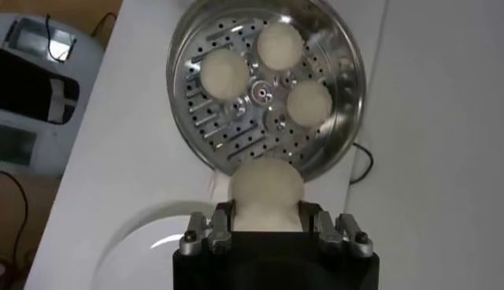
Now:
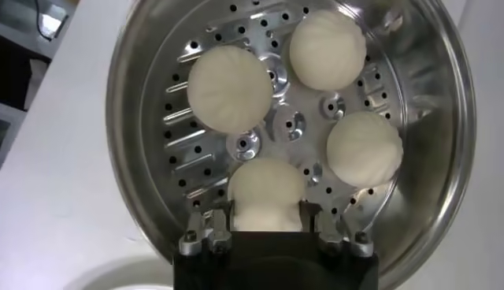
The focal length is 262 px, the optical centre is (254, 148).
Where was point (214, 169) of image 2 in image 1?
[220, 122]
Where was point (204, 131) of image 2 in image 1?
[211, 100]
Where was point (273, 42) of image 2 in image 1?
[247, 44]
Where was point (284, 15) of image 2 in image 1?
[252, 27]
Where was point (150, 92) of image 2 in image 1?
[179, 79]
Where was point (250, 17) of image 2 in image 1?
[232, 30]
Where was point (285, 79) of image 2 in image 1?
[257, 65]
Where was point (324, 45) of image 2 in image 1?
[276, 42]
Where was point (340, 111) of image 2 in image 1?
[293, 81]
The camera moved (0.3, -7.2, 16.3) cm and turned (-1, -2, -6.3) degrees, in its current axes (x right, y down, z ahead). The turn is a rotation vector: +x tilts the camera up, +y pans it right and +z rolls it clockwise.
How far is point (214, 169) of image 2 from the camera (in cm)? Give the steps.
In image 1: (220, 122)
Lens distortion: small
Without the rotation = (220, 122) rotated by (1, 2, 6.3) degrees = (232, 114)
Parallax in y = 114 - 169 = -55 px
Pixels from centre = 114 - 148 = -34 px
Depth = (focal length * move down - pixels from centre * move ahead) / parallax = (262 * (-7.2) - (-34) * 16.3) / (-55) = (-1886.4 - (-554.2)) / (-55) = -1332.2 / (-55) = 24.2 cm
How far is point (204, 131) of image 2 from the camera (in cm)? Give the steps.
In image 1: (211, 100)
Lens distortion: small
Without the rotation = (211, 100) rotated by (1, 2, 6.3) degrees = (226, 92)
Parallax in y = 92 - 131 = -39 px
Pixels from centre = 92 - 148 = -56 px
Depth = (focal length * move down - pixels from centre * move ahead) / parallax = (262 * (-7.2) - (-56) * 16.3) / (-39) = (-1886.4 - (-912.8)) / (-39) = -973.6 / (-39) = 25.0 cm
